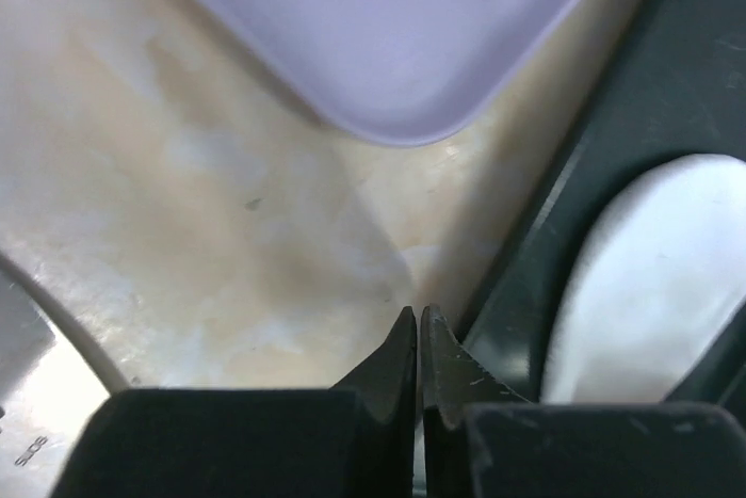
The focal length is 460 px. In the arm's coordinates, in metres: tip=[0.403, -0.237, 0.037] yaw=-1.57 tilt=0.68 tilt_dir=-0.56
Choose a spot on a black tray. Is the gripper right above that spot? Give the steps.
Black tray: at (732, 80)
Going straight down, the gripper lands at: (402, 296)
Error right in the picture ≈ 0.146 m
Error up in the picture ≈ 0.076 m
Picture right, in the arm's axes = (cos(yaw), sin(yaw)) = (cos(-1.57), sin(-1.57)) = (0.001, -1.000)
Picture up, in the arm's axes = (-sin(yaw), cos(yaw)) = (1.000, 0.001)
Move = error right * picture right + error up * picture up = 0.146 * (0.001, -1.000) + 0.076 * (1.000, 0.001) = (0.076, -0.146) m
New position = tip + move = (0.403, -0.237) + (0.076, -0.146) = (0.479, -0.383) m
Length of the move = sqrt(0.076^2 + (-0.146)^2) = 0.165 m
Lined up (within 0.02 m)? 0.165 >= 0.02, so no
